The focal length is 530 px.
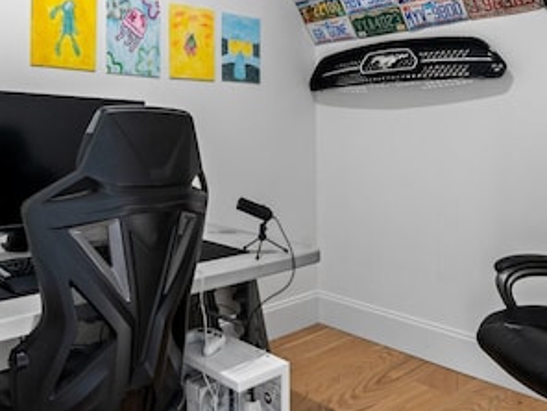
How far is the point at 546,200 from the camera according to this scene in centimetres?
256

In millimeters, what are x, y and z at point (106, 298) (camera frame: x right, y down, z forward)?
(-381, 206, 1182)

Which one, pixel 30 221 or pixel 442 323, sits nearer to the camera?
pixel 30 221

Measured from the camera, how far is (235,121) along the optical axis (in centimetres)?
285

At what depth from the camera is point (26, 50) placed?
1.98m

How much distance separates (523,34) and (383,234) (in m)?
1.24

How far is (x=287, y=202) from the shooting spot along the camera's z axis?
3181mm

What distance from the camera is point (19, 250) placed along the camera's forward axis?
72.1 inches

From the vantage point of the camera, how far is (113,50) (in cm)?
225

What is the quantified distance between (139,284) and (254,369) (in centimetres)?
67

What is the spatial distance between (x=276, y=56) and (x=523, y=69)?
49.6 inches

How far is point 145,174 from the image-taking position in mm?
1197

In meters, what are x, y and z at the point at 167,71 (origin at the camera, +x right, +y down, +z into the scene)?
(-0.53, -0.66, 2.48)

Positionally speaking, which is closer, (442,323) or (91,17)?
(91,17)

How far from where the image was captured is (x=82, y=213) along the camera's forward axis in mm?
1131

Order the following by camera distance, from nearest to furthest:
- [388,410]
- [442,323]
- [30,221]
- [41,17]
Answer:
1. [30,221]
2. [41,17]
3. [388,410]
4. [442,323]

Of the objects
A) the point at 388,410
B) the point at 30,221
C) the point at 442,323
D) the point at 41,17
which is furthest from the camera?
the point at 442,323

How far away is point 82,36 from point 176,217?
4.19 ft

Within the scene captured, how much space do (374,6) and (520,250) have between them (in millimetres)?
1429

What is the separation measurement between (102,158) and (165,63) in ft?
4.79

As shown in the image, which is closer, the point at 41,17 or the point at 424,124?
the point at 41,17

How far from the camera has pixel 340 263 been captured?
10.9 feet

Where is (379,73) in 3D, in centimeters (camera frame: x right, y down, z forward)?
(56, -73, 289)
